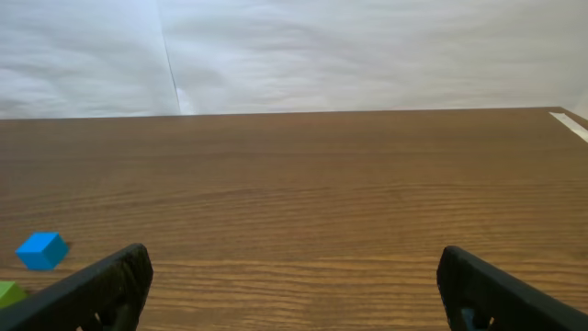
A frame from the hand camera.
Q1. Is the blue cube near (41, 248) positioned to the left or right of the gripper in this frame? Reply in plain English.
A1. From the hand's current position, the blue cube near (41, 248) is to the left.

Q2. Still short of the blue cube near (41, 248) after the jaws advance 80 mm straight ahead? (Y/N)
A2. Y

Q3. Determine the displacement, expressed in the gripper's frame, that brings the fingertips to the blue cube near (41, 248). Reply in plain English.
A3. In the end effector's frame, the offset from the fingertips to the blue cube near (41, 248) is 253 mm left, 137 mm down and 146 mm forward.

